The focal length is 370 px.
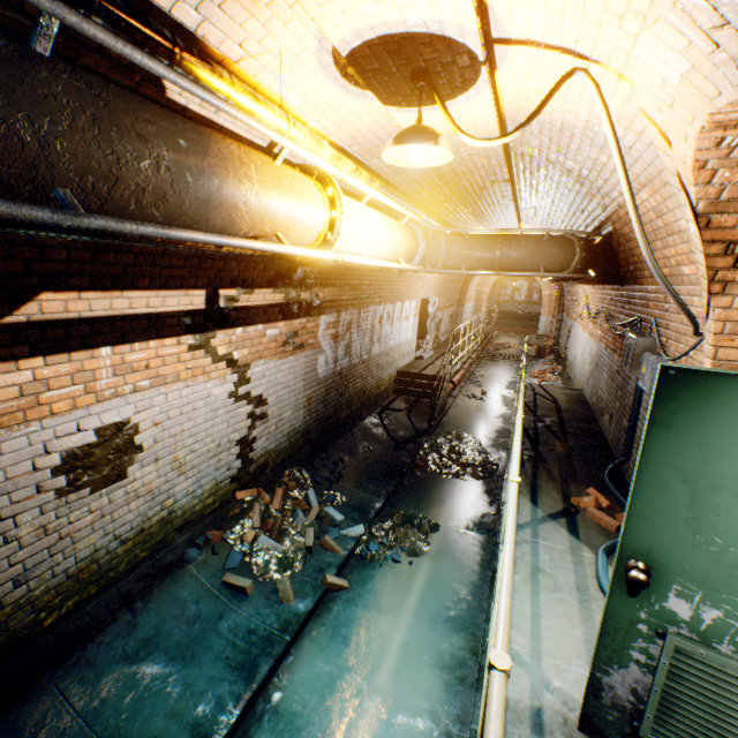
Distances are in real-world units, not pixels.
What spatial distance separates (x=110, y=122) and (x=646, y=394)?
5380 mm

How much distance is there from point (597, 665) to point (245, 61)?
3985 millimetres

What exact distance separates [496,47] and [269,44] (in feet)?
4.55

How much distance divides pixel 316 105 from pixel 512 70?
1.43 metres

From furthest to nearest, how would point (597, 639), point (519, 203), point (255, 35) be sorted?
point (519, 203), point (255, 35), point (597, 639)

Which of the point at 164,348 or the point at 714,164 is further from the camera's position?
the point at 164,348

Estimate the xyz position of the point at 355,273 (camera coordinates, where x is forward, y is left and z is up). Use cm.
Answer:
(659, 24, 170)

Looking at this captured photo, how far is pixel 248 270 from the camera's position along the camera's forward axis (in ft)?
13.5

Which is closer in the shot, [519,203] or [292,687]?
[292,687]

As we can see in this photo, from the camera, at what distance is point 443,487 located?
6340 millimetres

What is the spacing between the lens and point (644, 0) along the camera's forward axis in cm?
154

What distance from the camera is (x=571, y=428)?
6.53 metres

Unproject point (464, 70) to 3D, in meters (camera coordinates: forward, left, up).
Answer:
(2.36, -0.61, 1.91)

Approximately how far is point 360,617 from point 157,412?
2922mm

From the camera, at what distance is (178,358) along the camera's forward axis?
3.61 metres

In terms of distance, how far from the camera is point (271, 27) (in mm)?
2082

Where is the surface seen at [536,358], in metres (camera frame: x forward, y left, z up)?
(16.59, -7.54, 0.49)

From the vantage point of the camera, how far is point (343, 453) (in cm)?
663

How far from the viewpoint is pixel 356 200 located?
4797mm

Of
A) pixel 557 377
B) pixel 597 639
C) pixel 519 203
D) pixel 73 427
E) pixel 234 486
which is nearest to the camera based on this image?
pixel 597 639

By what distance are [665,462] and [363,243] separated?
231cm

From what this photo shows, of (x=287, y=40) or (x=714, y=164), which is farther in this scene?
(x=287, y=40)

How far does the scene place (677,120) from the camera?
6.07 feet
